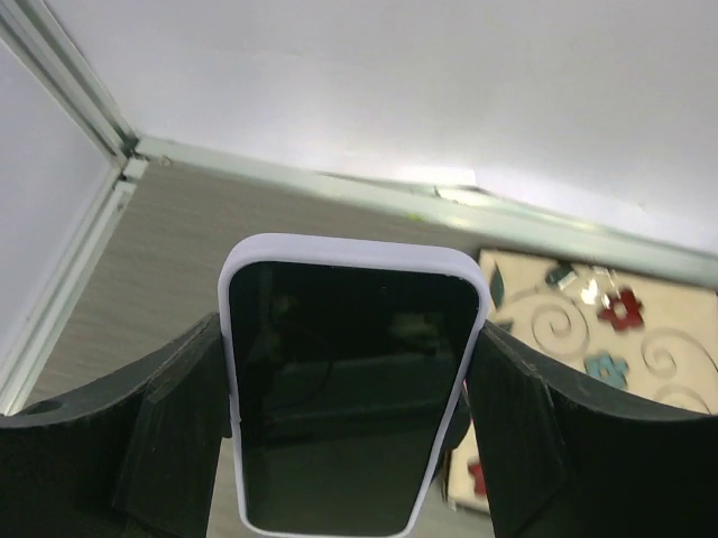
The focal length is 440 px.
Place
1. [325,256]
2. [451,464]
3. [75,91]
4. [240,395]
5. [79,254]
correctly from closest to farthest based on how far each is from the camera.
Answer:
[325,256] < [240,395] < [451,464] < [75,91] < [79,254]

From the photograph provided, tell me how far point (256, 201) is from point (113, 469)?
14.71 inches

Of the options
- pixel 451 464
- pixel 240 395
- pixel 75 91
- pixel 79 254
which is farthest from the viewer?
pixel 79 254

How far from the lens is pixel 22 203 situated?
0.391m

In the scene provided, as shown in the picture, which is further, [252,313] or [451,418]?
[451,418]

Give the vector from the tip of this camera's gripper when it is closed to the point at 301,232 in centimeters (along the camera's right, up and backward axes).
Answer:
(-5.1, 5.4, -26.1)

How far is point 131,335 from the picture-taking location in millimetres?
375

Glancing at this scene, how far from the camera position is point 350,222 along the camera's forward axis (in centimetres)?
41.3

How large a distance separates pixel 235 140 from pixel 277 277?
387 mm

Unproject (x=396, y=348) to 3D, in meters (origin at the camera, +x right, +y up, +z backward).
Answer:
(0.011, -0.022, -0.128)

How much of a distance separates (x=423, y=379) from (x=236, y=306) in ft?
0.199

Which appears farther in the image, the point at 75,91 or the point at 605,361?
the point at 75,91

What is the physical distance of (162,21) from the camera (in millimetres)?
341

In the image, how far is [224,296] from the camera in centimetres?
11.6

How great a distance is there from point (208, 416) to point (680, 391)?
373 mm

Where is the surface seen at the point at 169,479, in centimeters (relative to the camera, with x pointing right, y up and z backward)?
(-3.9, -4.3, -8.9)

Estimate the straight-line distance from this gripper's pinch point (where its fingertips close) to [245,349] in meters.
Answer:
0.038

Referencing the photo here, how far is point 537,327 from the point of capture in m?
0.362

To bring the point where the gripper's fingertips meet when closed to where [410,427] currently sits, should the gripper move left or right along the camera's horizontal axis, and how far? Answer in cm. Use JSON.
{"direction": "right", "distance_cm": 2.0}

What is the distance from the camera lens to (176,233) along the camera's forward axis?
411mm

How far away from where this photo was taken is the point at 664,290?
369 mm

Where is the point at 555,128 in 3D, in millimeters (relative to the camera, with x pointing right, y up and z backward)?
(155, 113, -345)

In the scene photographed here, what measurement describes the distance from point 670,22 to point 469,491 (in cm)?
32.3

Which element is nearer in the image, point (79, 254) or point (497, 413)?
point (497, 413)

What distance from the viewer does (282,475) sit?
0.517 feet

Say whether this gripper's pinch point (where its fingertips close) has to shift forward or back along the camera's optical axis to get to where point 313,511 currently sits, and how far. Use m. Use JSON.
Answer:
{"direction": "forward", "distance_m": 0.019}

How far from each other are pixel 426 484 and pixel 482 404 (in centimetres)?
5.9
